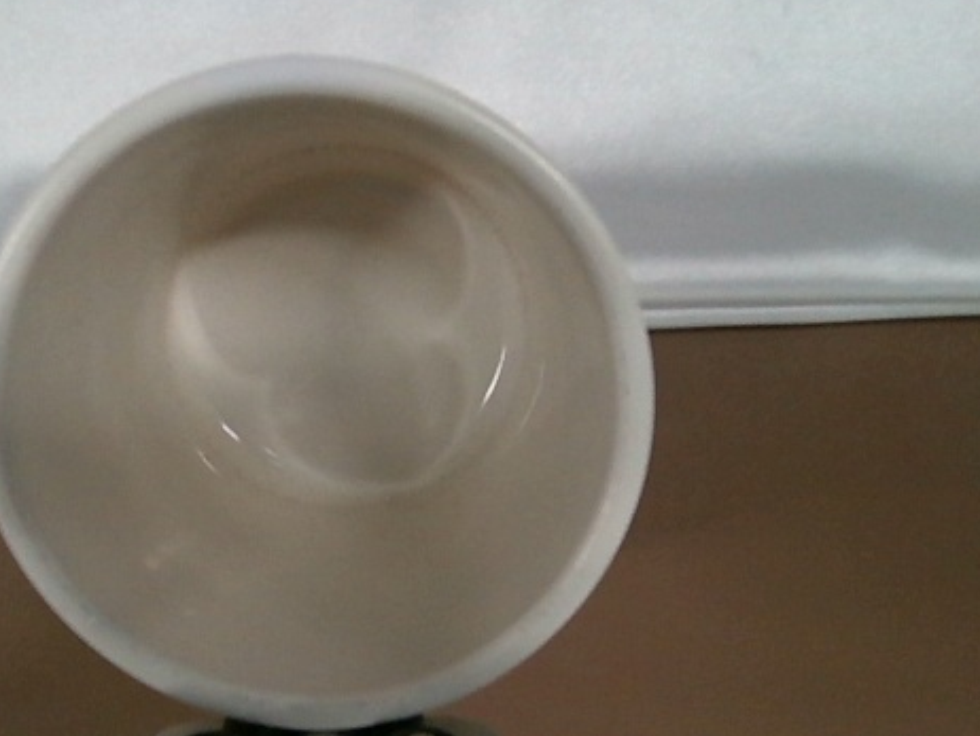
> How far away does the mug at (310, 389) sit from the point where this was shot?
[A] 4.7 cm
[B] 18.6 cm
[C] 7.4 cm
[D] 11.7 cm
B
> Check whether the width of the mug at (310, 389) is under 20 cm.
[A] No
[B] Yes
B
